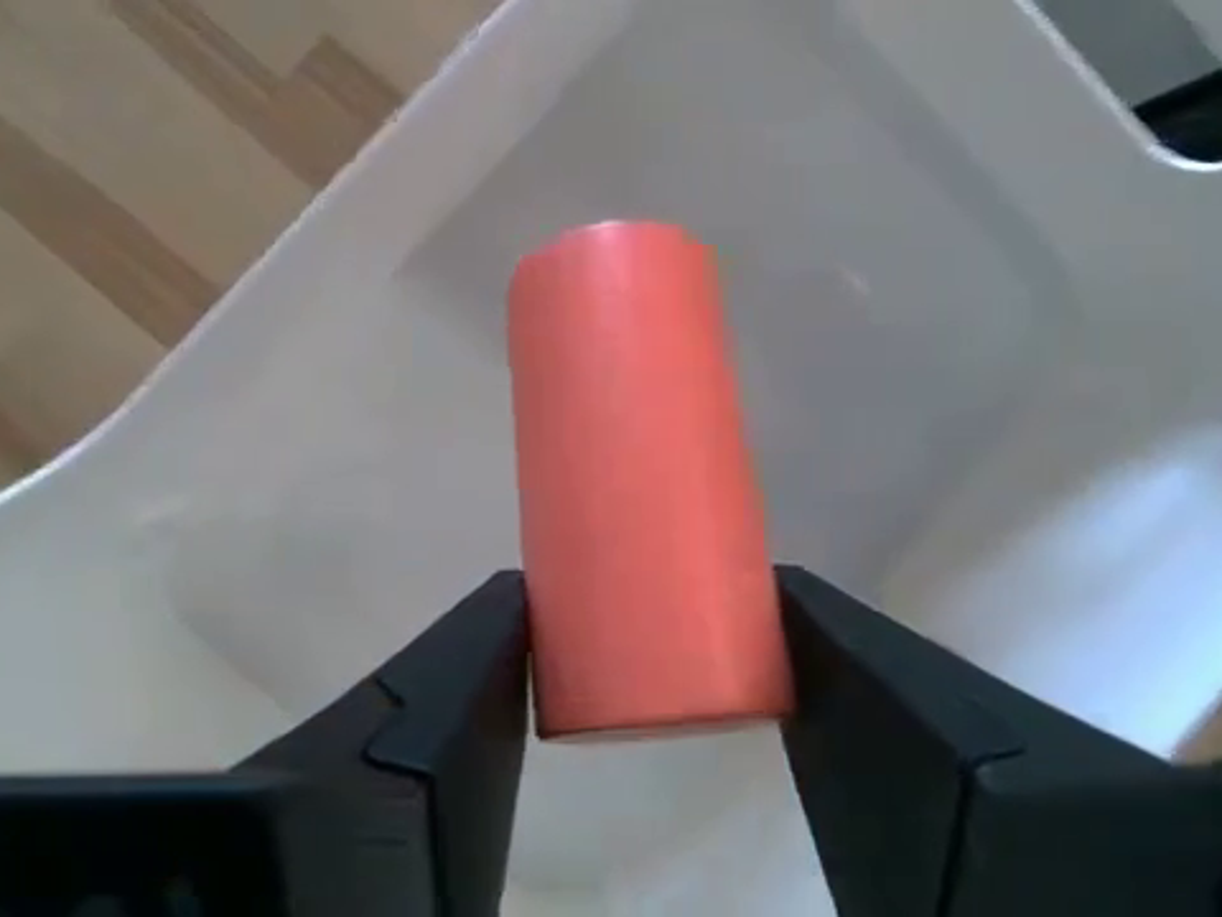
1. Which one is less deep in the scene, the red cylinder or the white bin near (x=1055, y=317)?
The red cylinder.
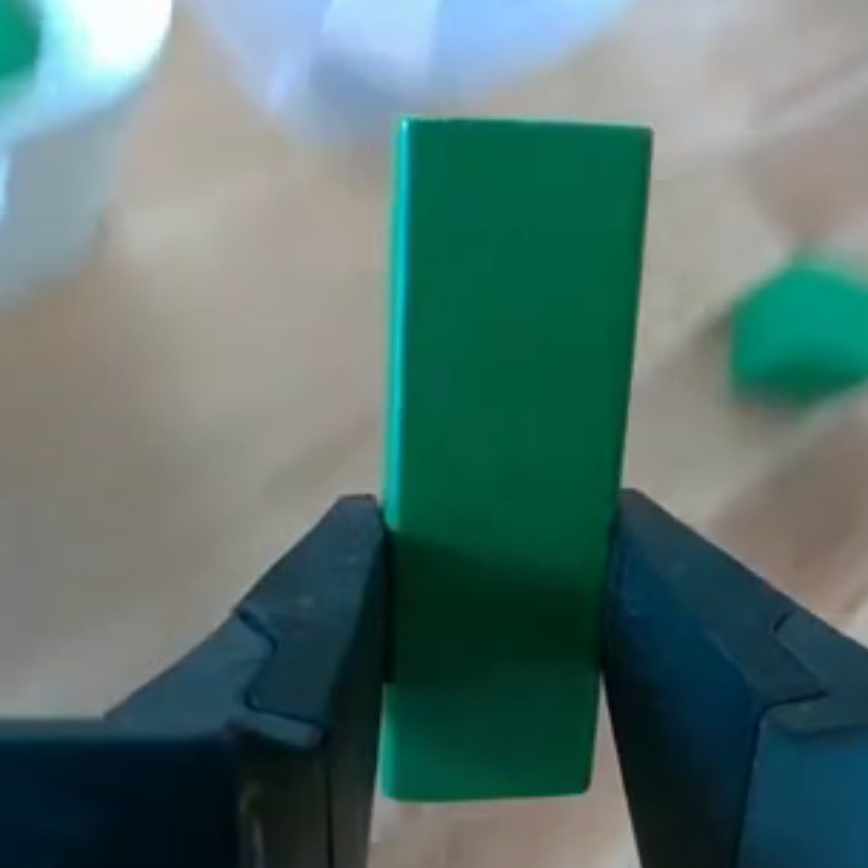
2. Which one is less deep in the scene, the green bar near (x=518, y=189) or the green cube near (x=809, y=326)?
The green bar.
